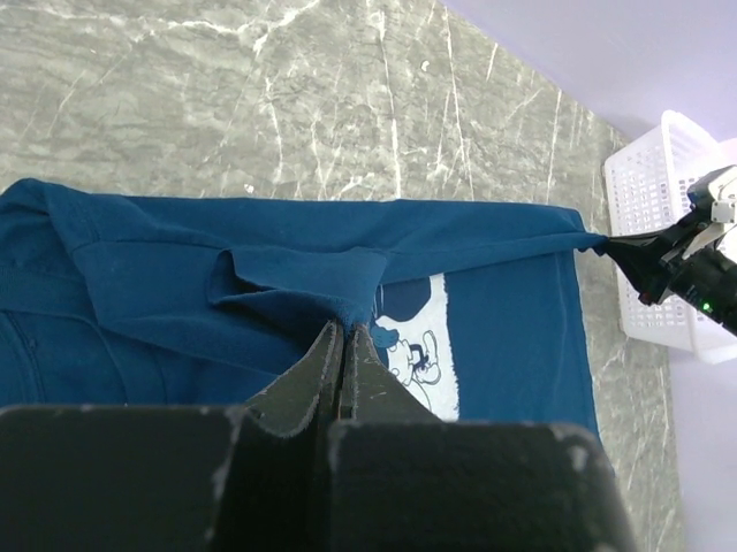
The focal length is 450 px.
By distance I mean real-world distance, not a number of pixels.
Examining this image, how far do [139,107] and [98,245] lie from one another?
0.324 ft

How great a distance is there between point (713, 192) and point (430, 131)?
0.261 metres

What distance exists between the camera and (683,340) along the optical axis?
0.589 m

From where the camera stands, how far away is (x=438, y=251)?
0.429 m

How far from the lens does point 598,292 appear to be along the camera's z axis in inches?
25.29

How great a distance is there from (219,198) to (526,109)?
44.3 cm

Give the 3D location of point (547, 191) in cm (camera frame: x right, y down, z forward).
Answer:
(23.7, -11.5, 58.8)

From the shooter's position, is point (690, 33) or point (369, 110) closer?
point (369, 110)

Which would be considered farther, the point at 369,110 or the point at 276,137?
the point at 369,110

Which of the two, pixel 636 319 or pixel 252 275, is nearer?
pixel 252 275

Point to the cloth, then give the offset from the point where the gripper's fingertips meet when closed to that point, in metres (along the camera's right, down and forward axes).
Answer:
(289, 277), offset (-0.047, -0.018, 0.158)

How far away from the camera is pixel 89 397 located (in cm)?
25.0

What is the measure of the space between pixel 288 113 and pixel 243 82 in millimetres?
40

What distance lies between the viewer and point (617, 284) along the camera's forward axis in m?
0.679

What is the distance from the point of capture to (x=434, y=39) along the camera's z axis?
0.484 m

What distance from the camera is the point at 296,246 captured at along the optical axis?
0.342 metres

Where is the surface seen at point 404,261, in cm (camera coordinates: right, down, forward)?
(3.4, -1.5, 40.1)

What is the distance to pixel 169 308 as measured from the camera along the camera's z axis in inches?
10.72
